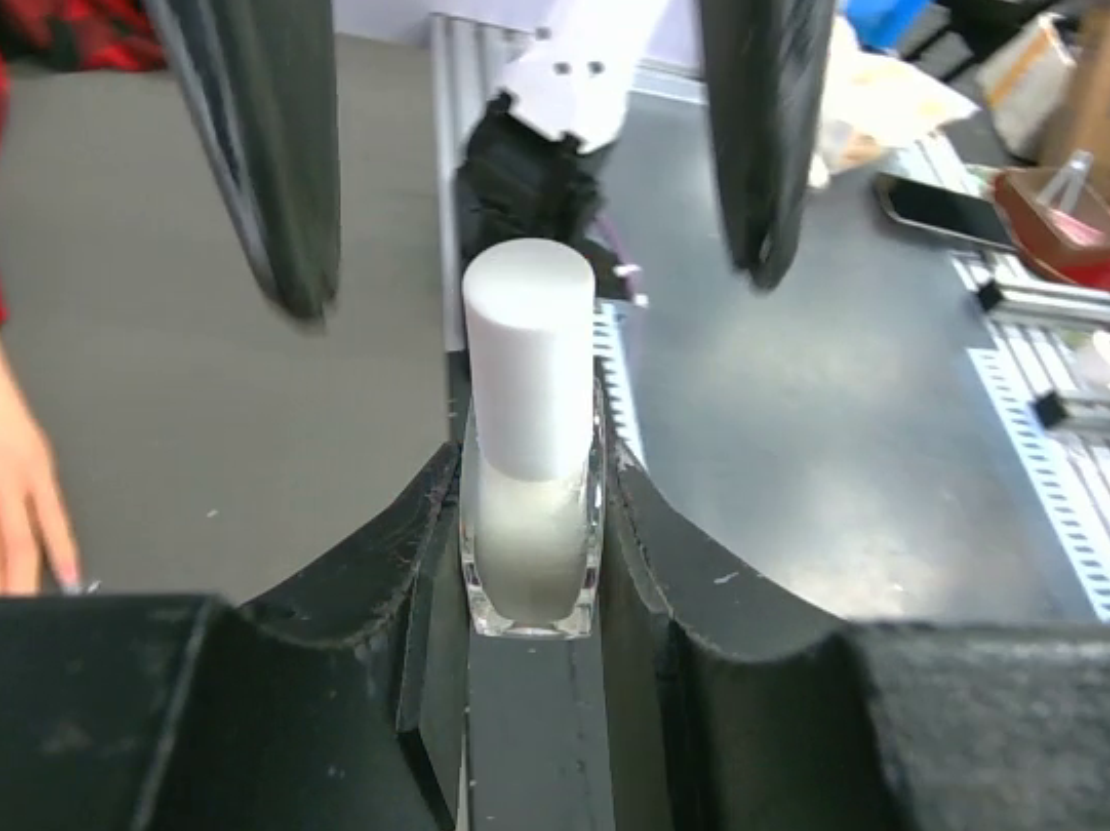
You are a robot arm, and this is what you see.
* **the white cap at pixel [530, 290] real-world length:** 3 cm
